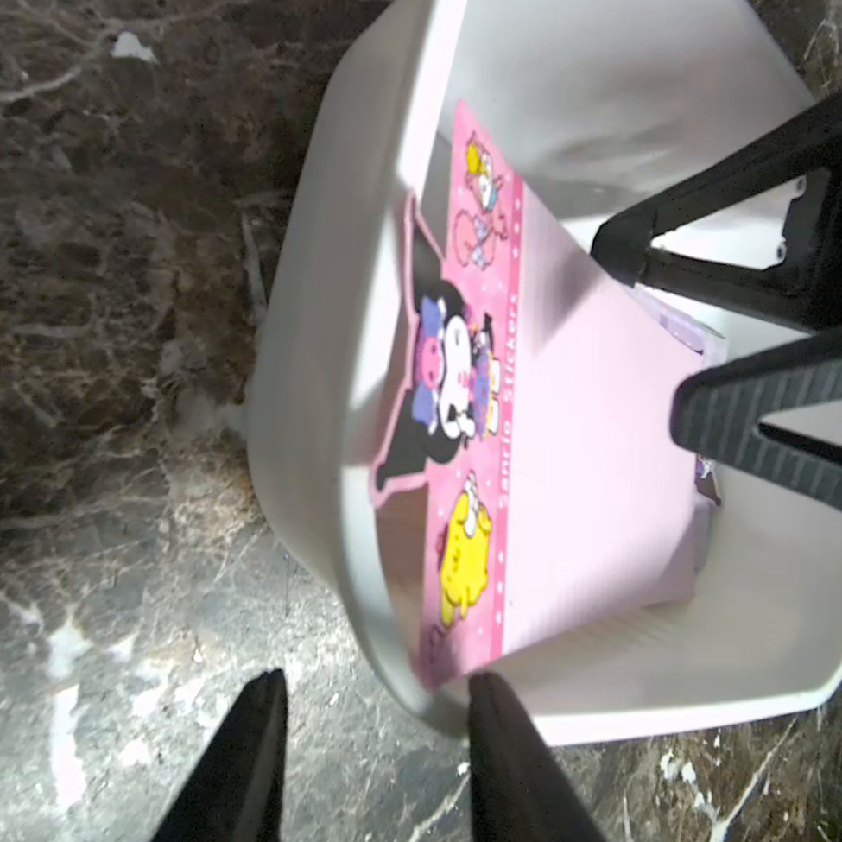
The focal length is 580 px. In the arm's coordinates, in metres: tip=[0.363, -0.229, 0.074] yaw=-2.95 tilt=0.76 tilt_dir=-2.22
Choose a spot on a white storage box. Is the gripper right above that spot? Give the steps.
White storage box: pixel (572, 15)
Where the gripper would land: (228, 592)
Offset right in the image ≈ 0.069 m
Offset up in the image ≈ 0.132 m
Image right, in the arm's axes = (cos(yaw), sin(yaw)) = (cos(-2.95), sin(-2.95)) = (-0.982, -0.190)
Image up, in the arm's axes = (-sin(yaw), cos(yaw)) = (0.190, -0.982)
Move = offset right × image right + offset up × image up = 0.069 × (-0.982, -0.190) + 0.132 × (0.190, -0.982) = (-0.043, -0.143) m
New position = tip + move = (0.363, -0.229) + (-0.043, -0.143) = (0.320, -0.372) m
Distance to move = √((-0.043)² + (-0.143)²) = 0.149 m
Lined up (within 0.02 m)? 0.149 ≥ 0.02, so no
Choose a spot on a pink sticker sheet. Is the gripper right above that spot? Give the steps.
Pink sticker sheet: pixel (446, 447)
Where the gripper would land: (228, 592)
Offset right in the image ≈ 0.020 m
Offset up in the image ≈ 0.037 m
Image right, in the arm's axes = (cos(yaw), sin(yaw)) = (cos(-2.95), sin(-2.95)) = (-0.982, -0.190)
Image up, in the arm's axes = (-sin(yaw), cos(yaw)) = (0.190, -0.982)
Move = offset right × image right + offset up × image up = 0.020 × (-0.982, -0.190) + 0.037 × (0.190, -0.982) = (-0.013, -0.040) m
New position = tip + move = (0.363, -0.229) + (-0.013, -0.040) = (0.350, -0.269) m
Distance to move = √((-0.013)² + (-0.040)²) = 0.042 m
Lined up (within 0.02 m)? 0.042 ≥ 0.02, so no
